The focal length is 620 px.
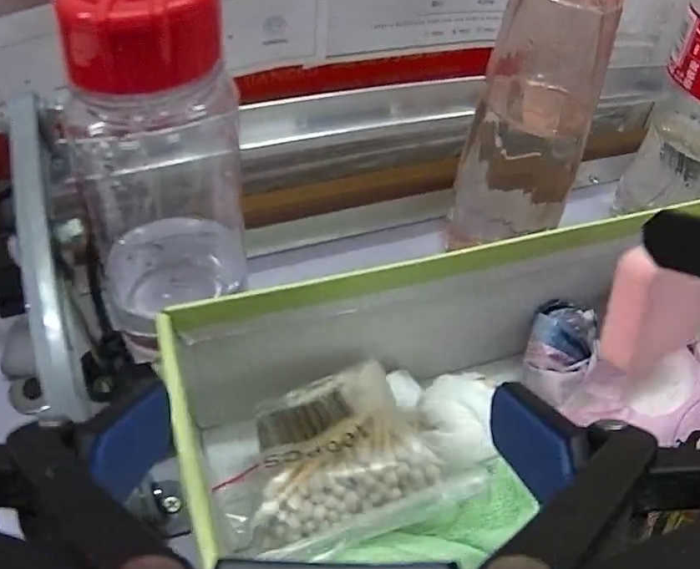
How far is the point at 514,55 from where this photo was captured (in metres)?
0.247

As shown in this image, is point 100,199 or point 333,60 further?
point 333,60

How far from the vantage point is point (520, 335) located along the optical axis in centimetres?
28.5

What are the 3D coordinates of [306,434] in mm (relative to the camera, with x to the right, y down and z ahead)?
(-14, 51, 208)

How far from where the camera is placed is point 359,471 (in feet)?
0.637

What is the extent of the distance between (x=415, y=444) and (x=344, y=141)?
0.499ft

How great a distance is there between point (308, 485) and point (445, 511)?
0.149 ft

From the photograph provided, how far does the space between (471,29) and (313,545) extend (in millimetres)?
303

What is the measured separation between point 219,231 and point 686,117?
0.853 ft

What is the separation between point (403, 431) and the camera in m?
0.208

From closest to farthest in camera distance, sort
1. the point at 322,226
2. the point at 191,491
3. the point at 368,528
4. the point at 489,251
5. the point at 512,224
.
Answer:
the point at 191,491, the point at 368,528, the point at 489,251, the point at 512,224, the point at 322,226

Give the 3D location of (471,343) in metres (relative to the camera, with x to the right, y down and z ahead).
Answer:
(0.054, 0.027, 0.275)

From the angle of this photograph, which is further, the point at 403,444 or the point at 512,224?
the point at 512,224

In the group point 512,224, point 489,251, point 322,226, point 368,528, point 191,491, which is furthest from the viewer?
point 322,226

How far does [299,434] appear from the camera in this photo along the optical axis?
20.9 cm

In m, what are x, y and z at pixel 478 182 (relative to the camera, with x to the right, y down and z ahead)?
(0.063, -0.049, 0.296)

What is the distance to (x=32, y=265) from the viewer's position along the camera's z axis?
7.13 inches

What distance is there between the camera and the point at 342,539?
0.607ft

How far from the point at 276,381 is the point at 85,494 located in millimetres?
174

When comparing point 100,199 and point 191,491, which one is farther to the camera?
point 100,199

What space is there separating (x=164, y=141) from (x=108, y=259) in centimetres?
5.6

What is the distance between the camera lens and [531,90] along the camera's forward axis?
254 millimetres

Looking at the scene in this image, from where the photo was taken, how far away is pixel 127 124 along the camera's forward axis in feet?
0.605
